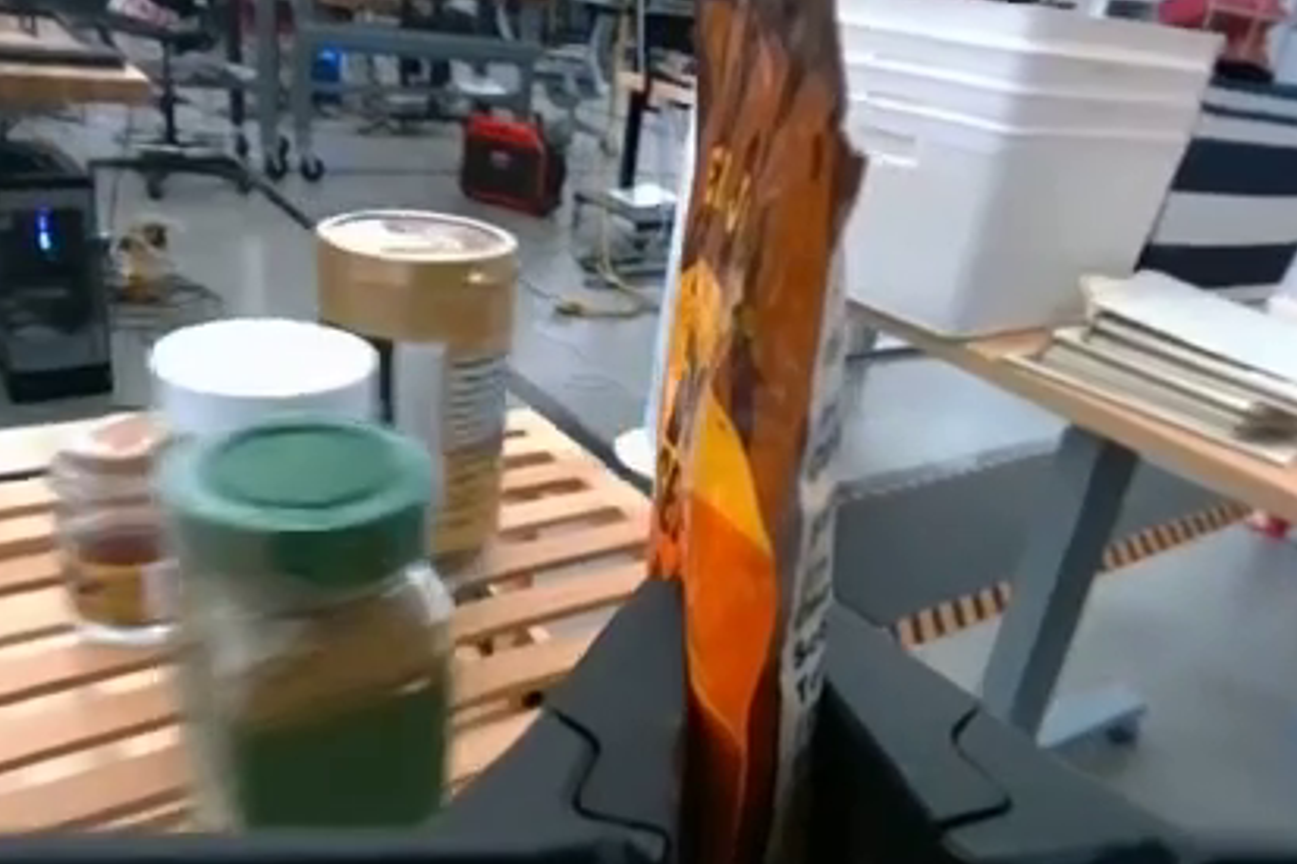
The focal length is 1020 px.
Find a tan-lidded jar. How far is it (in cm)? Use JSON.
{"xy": [117, 567], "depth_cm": 27.7}
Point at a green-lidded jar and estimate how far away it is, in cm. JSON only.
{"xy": [312, 670], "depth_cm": 16.5}
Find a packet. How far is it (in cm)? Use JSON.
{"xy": [752, 337], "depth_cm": 7.6}
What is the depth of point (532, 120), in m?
4.699
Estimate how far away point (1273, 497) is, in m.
0.806
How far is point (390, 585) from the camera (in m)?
0.172
